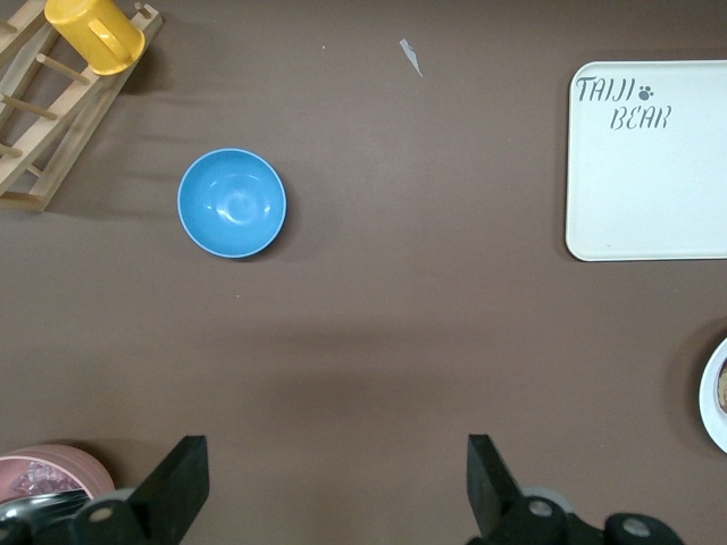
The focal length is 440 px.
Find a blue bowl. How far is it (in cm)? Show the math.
Pixel: (231, 199)
Endpoints: (177, 203), (285, 203)
Size in pixels = 285 − 177 = 108 px
Actual size ≈ 13.3 cm
Distance = focal length × actual size ÷ size in pixels = 440 × 13.3 ÷ 108 = 54.2 cm
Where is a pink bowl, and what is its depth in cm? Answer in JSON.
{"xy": [69, 460], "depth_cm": 56.5}
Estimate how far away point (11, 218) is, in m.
0.59
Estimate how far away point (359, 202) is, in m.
0.60
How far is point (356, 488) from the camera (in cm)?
64.1
